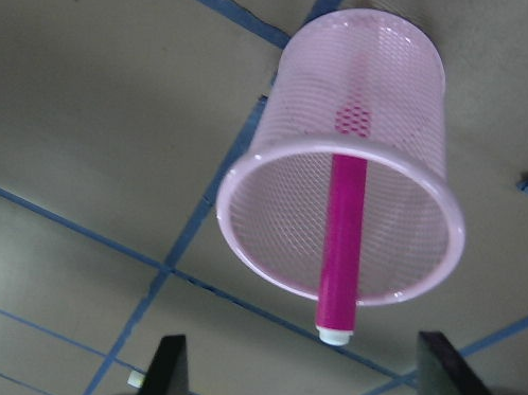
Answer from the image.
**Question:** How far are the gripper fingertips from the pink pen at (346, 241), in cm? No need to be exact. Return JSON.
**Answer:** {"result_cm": 5}

